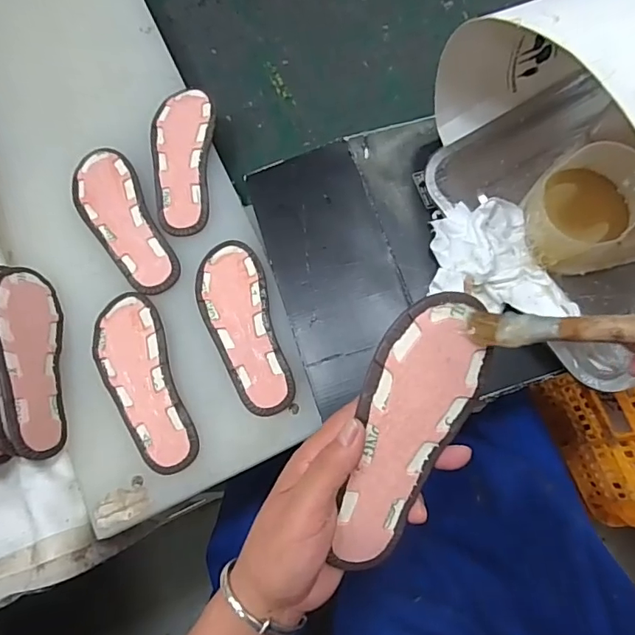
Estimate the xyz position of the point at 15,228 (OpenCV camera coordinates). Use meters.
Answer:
(-0.309, -0.090, 0.533)

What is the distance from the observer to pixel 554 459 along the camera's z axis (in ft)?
1.60

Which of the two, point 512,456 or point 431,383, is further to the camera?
point 512,456

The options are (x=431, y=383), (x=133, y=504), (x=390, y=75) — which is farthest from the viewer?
(x=390, y=75)

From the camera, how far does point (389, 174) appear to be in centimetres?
53.4

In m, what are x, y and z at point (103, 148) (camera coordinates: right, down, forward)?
(-0.230, -0.181, 0.560)

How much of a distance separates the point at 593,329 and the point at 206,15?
667 millimetres

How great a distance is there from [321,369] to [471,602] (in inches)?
9.14

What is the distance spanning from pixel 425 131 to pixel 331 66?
183 millimetres

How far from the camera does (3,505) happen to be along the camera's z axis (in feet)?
1.51

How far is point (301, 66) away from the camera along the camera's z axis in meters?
0.66

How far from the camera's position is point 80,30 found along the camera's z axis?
0.60m

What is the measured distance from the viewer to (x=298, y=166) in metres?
0.55

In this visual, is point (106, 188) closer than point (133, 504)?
No

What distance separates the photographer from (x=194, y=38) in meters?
0.67

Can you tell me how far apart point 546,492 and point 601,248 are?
0.747 feet

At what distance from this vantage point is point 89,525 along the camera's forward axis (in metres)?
0.46

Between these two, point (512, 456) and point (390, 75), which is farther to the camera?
point (390, 75)

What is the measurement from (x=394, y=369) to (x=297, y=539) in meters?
0.10

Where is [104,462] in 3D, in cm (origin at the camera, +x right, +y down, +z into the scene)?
(-19.7, 13.4, 47.0)

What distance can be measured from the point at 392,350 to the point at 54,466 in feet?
1.17

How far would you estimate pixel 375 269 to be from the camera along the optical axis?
20.08 inches

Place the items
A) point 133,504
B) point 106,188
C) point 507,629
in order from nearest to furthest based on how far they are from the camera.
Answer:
1. point 507,629
2. point 133,504
3. point 106,188
